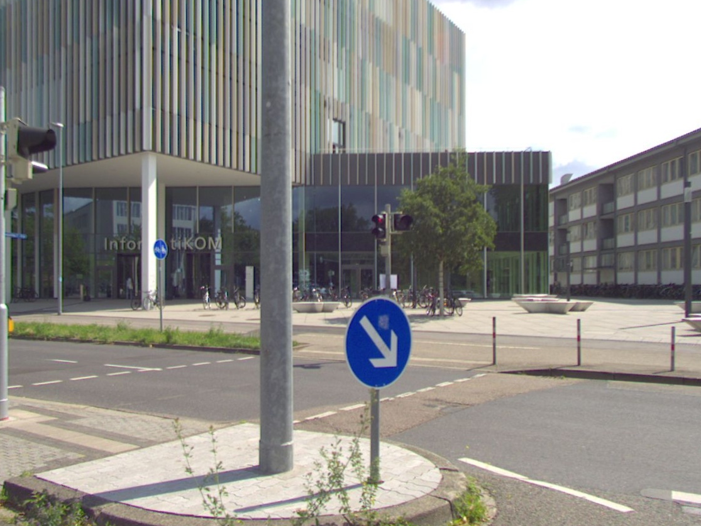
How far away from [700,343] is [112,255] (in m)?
36.9

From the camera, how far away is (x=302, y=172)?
143 feet

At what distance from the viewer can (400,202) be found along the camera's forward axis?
26038mm

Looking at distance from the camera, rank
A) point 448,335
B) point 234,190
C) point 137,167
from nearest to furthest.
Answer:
point 448,335 < point 137,167 < point 234,190

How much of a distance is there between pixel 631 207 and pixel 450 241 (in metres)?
37.6

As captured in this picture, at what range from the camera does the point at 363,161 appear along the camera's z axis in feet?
167

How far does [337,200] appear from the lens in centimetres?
4444

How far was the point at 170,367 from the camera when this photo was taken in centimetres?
1278

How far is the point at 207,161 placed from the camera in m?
35.2

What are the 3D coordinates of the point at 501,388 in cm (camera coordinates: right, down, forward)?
(242, 199, 1053)

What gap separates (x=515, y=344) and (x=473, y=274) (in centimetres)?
800

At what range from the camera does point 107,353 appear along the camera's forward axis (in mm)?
15604

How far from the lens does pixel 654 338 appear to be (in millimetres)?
18015

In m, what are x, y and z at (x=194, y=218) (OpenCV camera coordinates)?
(-11.11, -3.05, 43.61)

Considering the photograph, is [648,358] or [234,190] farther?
[234,190]

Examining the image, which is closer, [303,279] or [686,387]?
[686,387]

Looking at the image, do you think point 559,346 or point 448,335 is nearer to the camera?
point 559,346

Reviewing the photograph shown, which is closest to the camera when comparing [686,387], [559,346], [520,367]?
[686,387]

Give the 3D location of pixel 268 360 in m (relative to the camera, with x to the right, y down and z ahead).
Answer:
(-1.92, 2.19, 14.28)

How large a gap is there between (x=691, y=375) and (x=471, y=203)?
13.3 metres

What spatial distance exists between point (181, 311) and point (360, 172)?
1556cm

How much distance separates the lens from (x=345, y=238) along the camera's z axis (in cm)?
4432

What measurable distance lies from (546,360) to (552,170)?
33780mm
